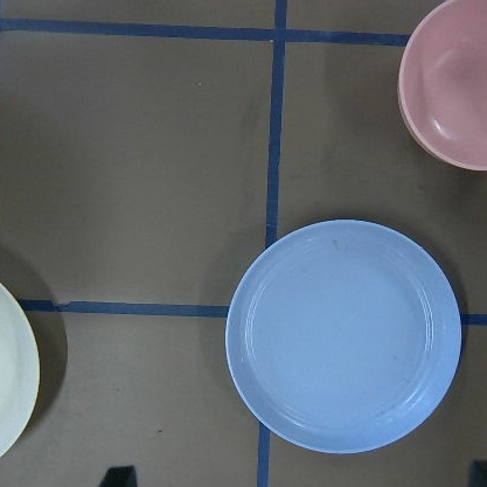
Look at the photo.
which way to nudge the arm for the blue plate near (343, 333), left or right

Right, no doubt.

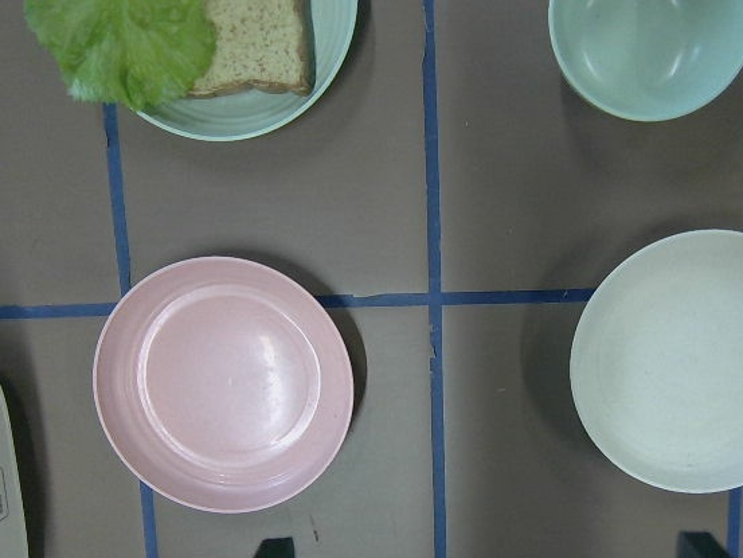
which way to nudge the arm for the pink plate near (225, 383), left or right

Left, no doubt.

